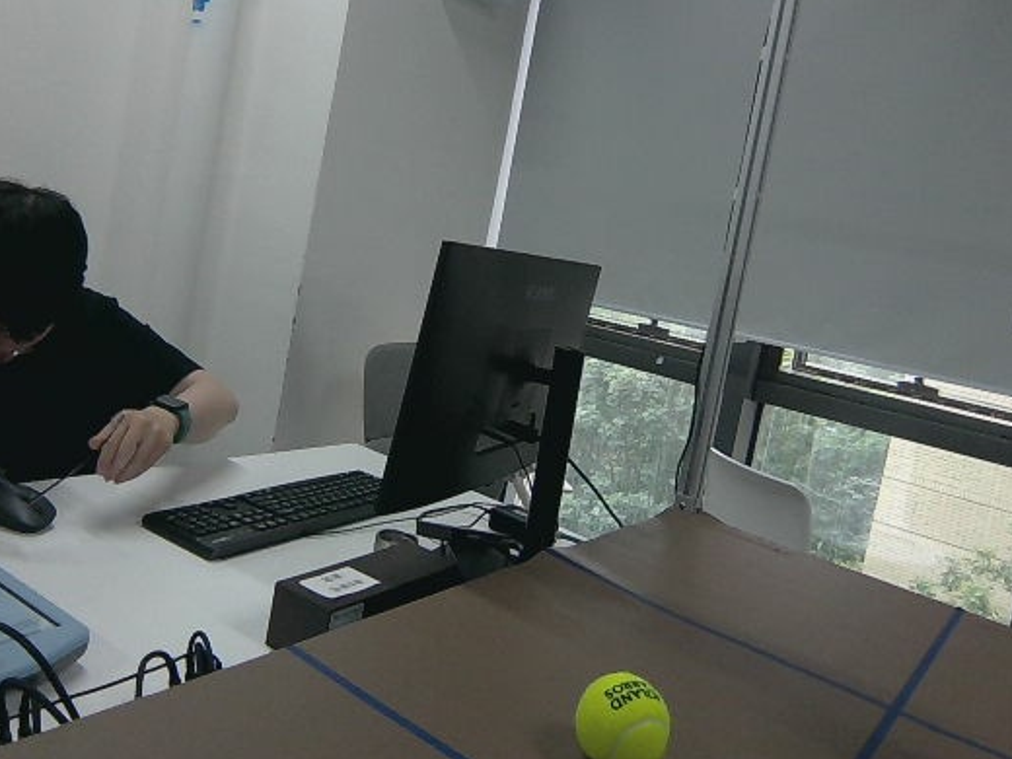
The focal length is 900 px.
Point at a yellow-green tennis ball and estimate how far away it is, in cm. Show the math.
Pixel: (619, 715)
Endpoints: (577, 717), (668, 717)
Apparent span = 668 - 577 = 91 px
True span ~ 6.5 cm
Distance = focal length * true span / apparent span = 900 * 6.5 / 91 = 64.3 cm
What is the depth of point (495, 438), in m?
1.201
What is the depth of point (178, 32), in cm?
244.0
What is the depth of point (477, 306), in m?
1.063
